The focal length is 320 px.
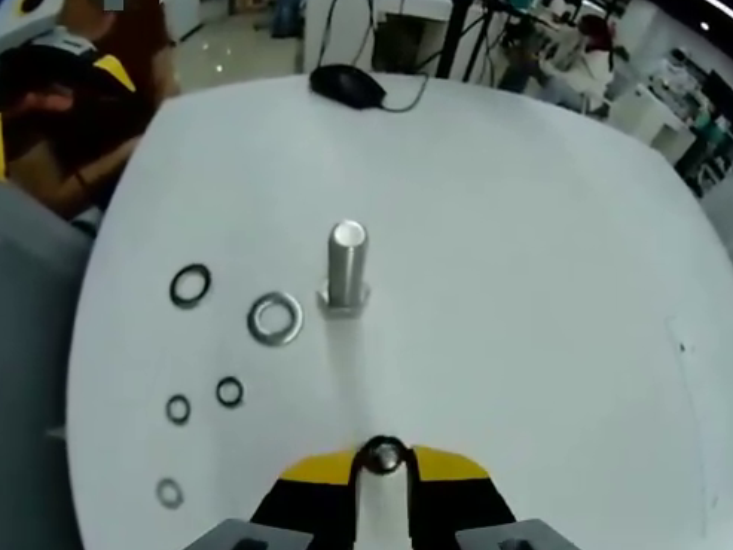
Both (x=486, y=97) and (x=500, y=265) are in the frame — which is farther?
(x=486, y=97)

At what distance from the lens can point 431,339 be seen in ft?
0.649

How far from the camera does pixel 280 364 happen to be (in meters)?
0.179

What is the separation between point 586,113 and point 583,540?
90.46 inches

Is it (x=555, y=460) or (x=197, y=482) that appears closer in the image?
(x=197, y=482)

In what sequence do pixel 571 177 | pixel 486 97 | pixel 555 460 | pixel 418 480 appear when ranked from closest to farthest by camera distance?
pixel 418 480 → pixel 555 460 → pixel 571 177 → pixel 486 97

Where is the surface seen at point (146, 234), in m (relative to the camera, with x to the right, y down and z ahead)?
(-0.189, -0.041, 0.223)

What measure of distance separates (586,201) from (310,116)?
34.4cm

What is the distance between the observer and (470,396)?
0.590ft

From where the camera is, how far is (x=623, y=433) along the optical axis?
6.61 inches

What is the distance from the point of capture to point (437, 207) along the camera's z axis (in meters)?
0.264

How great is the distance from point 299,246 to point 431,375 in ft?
0.424

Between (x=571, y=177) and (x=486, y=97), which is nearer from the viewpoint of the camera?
(x=571, y=177)

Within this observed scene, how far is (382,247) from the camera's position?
0.234 m

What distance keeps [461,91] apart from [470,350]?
1.373 feet

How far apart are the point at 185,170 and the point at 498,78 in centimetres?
231.1

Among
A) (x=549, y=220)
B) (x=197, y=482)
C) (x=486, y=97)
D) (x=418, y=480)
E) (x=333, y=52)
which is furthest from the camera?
(x=333, y=52)

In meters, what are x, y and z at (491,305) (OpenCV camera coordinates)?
(0.091, 0.021, 0.217)

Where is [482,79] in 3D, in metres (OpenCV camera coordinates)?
(0.790, -1.399, 1.800)

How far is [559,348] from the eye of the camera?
0.668 feet

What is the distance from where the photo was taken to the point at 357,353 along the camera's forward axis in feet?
0.619

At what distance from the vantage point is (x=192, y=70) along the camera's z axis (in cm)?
222.1

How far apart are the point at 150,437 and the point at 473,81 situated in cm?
237.9
